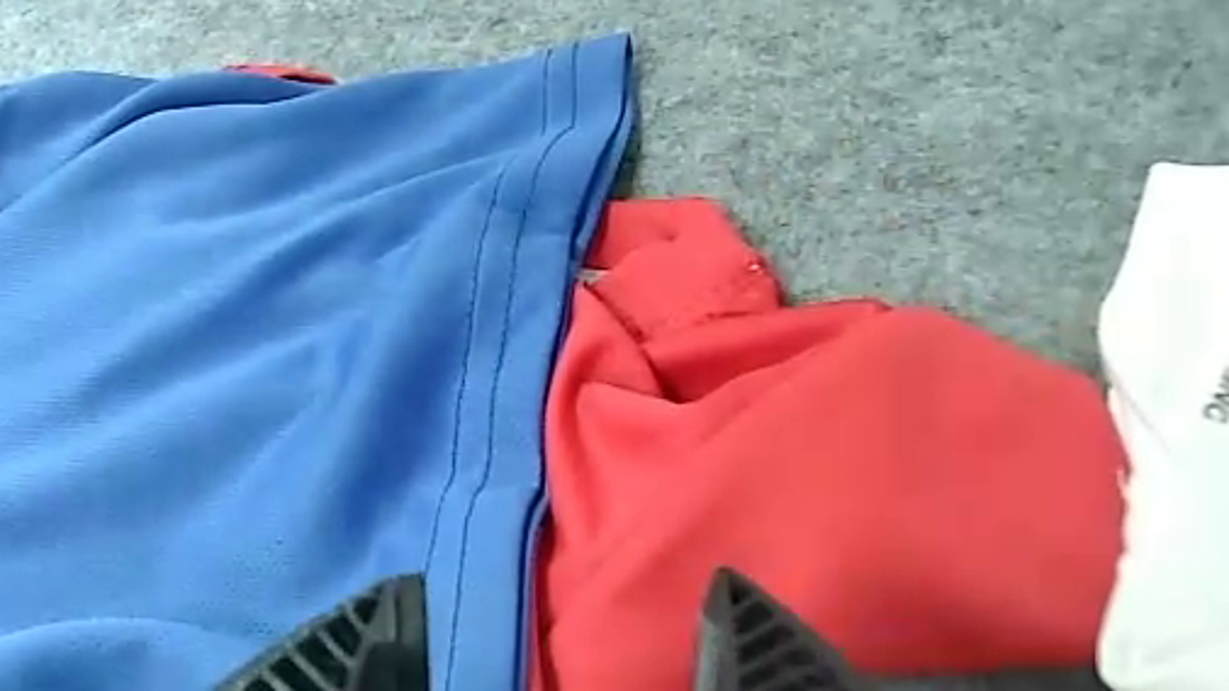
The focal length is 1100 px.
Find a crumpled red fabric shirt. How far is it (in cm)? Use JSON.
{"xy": [831, 468], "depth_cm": 17.2}
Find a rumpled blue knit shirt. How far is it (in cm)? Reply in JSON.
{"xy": [127, 395], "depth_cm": 22.2}
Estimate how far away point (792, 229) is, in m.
0.225
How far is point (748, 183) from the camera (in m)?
0.232
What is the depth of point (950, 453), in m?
0.173
